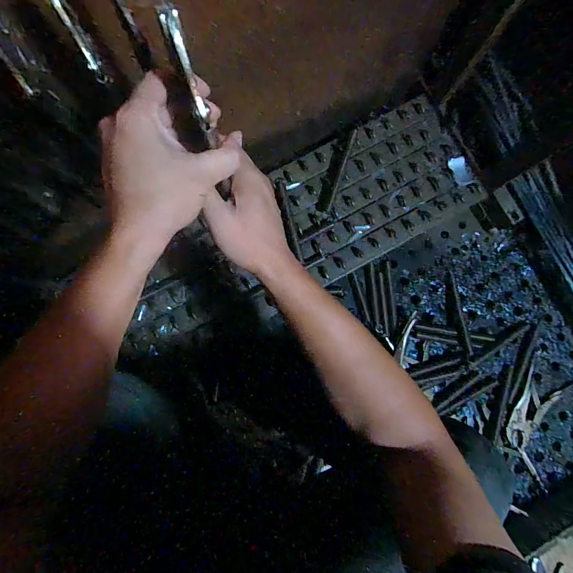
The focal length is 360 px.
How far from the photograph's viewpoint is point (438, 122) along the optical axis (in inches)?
32.45

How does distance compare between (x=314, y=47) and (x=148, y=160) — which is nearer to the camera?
(x=148, y=160)

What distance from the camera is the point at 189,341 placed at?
30.34 inches

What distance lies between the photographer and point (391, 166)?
2.724 feet

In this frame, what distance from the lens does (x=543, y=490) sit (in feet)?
2.632

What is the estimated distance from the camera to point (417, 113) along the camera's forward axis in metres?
0.824

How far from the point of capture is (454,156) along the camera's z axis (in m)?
0.828

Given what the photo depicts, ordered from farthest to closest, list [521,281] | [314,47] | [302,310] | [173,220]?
[521,281], [314,47], [302,310], [173,220]

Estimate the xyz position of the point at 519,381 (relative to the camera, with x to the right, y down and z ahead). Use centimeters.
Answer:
(55.1, 22.4, 84.0)

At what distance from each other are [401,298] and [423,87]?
1.592 feet

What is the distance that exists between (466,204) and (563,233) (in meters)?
0.222

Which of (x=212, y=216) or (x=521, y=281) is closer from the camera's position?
(x=212, y=216)

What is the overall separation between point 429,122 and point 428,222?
0.756 ft

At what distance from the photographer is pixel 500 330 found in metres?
0.858

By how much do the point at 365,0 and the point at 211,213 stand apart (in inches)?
27.28

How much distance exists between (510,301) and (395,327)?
0.987 feet

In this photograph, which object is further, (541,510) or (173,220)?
(541,510)

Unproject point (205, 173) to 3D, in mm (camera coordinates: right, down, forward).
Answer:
(-64, -90, 284)

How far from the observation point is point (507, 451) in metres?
0.815

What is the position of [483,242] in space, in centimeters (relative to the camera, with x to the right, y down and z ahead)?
(48.5, -10.8, 87.7)

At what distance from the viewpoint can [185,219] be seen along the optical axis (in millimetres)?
292

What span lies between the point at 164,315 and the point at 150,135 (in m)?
0.561

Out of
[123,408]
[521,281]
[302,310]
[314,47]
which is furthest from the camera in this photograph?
[521,281]
